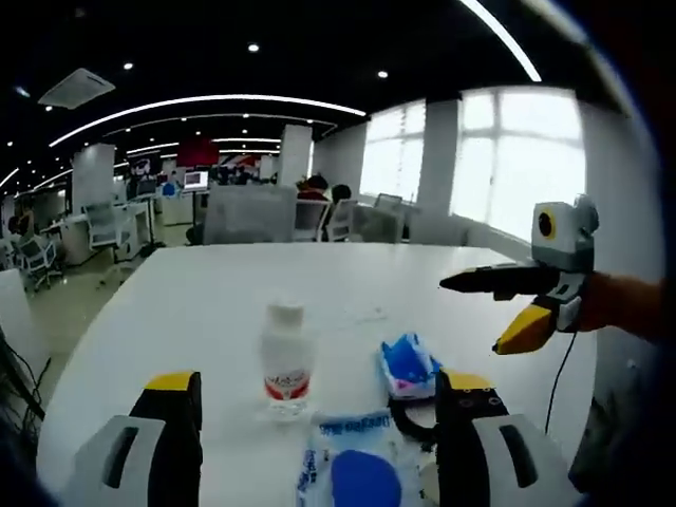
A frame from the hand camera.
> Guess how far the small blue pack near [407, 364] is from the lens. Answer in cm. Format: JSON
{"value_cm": 31.7}
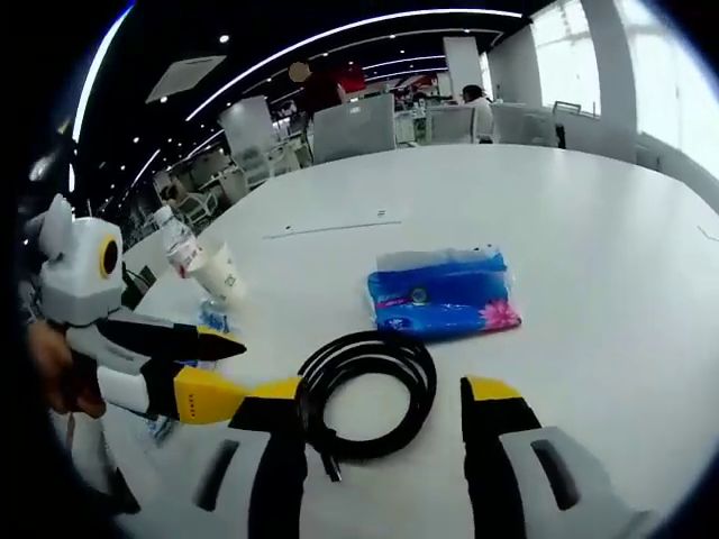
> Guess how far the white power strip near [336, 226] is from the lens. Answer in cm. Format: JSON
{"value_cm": 42.5}
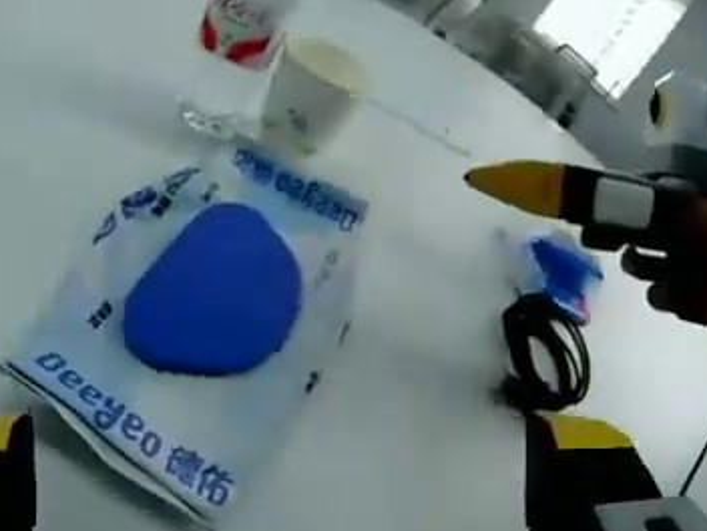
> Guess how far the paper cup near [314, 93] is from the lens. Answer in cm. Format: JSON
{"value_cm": 25.7}
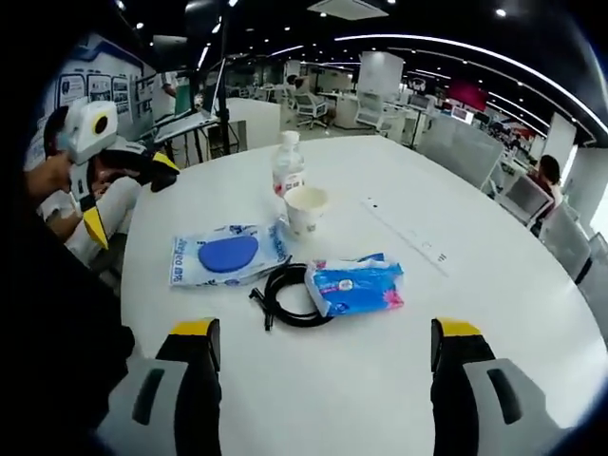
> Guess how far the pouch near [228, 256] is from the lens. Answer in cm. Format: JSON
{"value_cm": 31.5}
